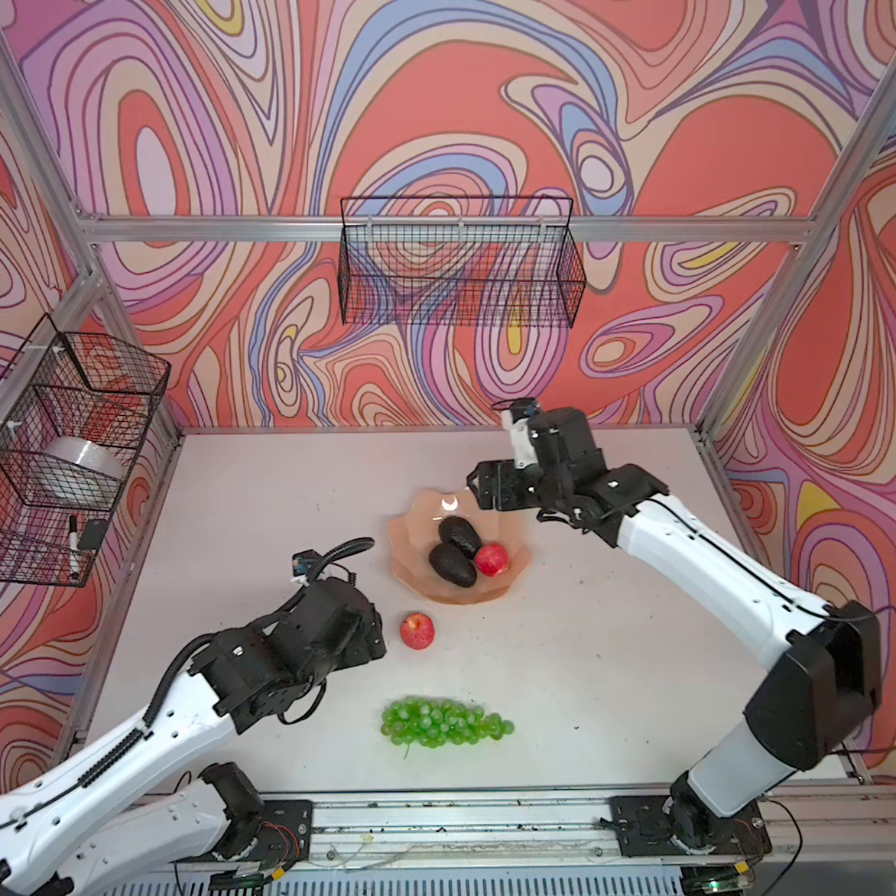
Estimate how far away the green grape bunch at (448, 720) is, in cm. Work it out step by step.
Real size ≈ 19.5 cm
Edges: (383, 720), (512, 720)
Apparent size = 512 − 383 = 129 px
Focal length ≈ 560 px
Depth = focal length × real size / apparent size = 560 × 19.5 / 129 = 84.7 cm
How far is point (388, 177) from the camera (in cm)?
88.8
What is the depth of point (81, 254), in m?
0.920
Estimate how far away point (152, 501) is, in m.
1.165
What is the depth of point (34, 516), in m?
0.764
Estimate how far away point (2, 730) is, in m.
0.752
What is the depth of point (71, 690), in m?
0.909
